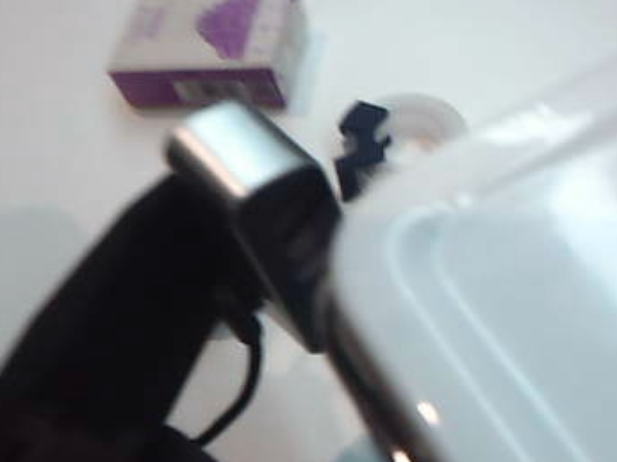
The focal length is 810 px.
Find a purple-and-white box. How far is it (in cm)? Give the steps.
Pixel: (197, 47)
Edge pixels: (116, 47), (304, 47)
Size in pixels = 304 - 116 = 188 px
True size: about 8.1 cm
Distance = focal length * true size / size in pixels = 810 * 8.1 / 188 = 34.9 cm
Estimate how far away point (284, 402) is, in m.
0.27
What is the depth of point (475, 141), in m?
0.12
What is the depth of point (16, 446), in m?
0.14
